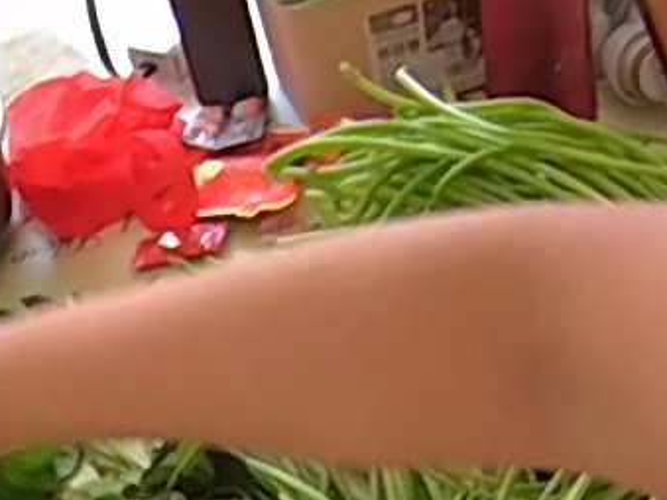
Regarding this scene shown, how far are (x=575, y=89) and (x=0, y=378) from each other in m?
0.370

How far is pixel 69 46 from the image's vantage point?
0.917m

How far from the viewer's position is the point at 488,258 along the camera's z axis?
1.128 ft

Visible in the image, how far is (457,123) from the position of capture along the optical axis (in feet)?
1.835

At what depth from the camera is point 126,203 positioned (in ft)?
2.375

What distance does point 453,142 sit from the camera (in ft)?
1.836

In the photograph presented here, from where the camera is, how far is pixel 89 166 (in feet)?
2.321

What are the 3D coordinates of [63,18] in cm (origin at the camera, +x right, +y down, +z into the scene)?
(-20.7, -18.1, 94.6)

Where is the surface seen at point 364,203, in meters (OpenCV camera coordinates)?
(0.017, -0.023, 0.578)

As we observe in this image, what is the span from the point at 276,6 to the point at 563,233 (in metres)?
0.416

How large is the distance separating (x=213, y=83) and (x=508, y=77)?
220 mm

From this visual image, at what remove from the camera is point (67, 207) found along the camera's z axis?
0.723 meters

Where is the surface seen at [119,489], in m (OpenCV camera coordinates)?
(-0.092, 0.105, 0.521)

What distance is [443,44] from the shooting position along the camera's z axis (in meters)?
0.741

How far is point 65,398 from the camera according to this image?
1.367ft
